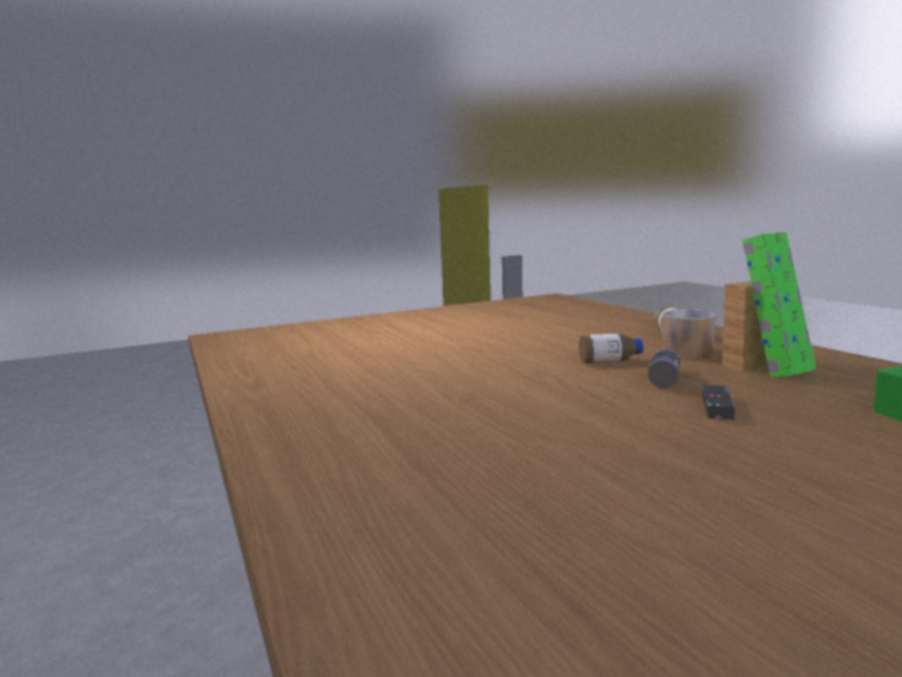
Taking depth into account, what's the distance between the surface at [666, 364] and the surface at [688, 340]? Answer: ~18.9 cm
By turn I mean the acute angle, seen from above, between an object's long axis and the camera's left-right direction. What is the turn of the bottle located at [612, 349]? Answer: ~3 deg
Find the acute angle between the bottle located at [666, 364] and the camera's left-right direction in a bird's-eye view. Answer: ~66 deg
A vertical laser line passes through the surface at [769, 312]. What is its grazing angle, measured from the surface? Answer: ~0 deg
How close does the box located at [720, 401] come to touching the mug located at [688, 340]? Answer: ~21.4 cm
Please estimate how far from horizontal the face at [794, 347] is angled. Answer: ~74 deg
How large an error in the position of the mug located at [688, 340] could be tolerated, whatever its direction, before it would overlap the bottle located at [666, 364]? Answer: ~7.3 cm
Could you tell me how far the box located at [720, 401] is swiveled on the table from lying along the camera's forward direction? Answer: ~19 deg
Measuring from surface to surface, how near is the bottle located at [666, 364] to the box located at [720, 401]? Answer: ~4.4 cm
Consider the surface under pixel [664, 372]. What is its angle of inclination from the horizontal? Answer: ~90 deg
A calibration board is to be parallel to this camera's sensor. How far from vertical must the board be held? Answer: ~13 deg
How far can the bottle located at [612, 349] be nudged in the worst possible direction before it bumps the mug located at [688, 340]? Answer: ~5.4 cm
